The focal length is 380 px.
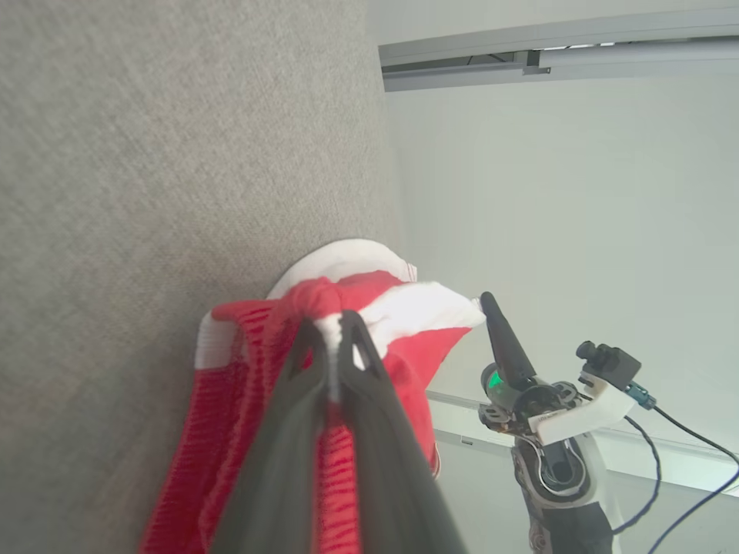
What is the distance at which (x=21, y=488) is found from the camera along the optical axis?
0.258 feet

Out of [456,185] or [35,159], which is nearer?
[35,159]

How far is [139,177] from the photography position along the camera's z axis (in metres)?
0.095

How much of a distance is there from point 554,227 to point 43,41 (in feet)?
2.365

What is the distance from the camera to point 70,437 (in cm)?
8.8

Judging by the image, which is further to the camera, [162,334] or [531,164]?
[531,164]

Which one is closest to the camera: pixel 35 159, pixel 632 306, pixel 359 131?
pixel 35 159

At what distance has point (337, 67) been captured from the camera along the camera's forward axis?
20.0 cm

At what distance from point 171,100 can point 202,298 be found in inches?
2.43

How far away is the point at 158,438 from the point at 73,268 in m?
0.063

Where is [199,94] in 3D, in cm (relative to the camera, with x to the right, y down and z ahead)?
(-5.2, -5.6, 11.0)

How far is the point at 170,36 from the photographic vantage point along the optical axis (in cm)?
9.7

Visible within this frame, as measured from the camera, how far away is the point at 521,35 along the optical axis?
0.477 metres

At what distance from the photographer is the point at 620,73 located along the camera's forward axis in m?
0.485

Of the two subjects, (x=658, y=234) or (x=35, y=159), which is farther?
(x=658, y=234)

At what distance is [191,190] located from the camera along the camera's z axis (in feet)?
0.369

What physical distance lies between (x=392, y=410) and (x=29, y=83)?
9.6 cm

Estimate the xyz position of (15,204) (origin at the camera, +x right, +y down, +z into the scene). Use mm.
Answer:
(-71, -15, 69)

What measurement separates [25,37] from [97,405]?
86mm

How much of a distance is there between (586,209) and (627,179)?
7.3 centimetres

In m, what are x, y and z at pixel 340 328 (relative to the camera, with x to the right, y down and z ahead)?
(-0.007, 0.012, 0.091)

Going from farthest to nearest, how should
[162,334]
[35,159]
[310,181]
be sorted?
[310,181]
[162,334]
[35,159]

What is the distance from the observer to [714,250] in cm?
62.1
